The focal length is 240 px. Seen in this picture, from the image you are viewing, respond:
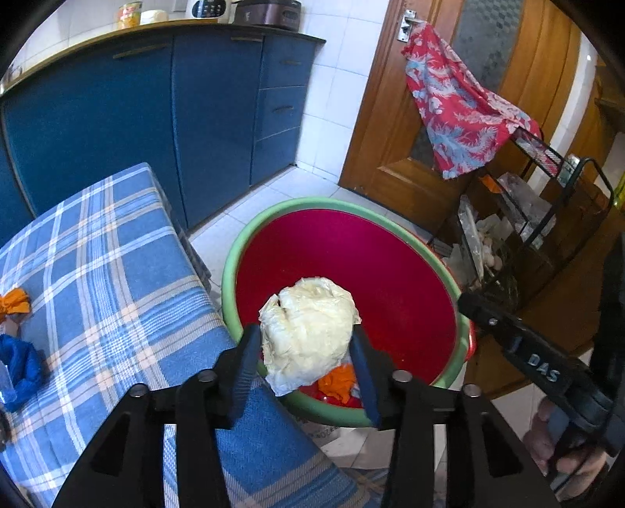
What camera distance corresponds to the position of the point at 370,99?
87.5 cm

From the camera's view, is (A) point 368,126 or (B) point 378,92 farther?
(A) point 368,126

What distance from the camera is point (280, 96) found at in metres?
0.864

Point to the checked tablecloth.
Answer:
(117, 274)

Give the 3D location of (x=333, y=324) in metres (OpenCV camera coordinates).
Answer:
(0.013, 0.029, 0.117)

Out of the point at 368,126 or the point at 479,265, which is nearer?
the point at 479,265

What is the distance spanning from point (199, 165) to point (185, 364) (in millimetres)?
789

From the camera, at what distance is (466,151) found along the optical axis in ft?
1.918

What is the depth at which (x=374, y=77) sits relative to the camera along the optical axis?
78.9 centimetres

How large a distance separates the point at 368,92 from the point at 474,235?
0.764m

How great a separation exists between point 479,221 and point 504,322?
89.2 cm

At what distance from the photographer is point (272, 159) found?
112.0 cm

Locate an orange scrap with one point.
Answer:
(338, 385)

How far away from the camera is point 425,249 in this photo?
0.271m

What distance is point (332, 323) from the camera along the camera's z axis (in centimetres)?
11.8

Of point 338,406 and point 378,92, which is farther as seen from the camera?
point 378,92

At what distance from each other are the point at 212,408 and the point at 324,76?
4.259 feet

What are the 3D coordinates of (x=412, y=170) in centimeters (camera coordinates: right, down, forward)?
(50.8, -46.5, 101.5)

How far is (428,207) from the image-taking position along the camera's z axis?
1085mm

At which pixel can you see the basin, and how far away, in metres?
(250,235), 0.222 metres
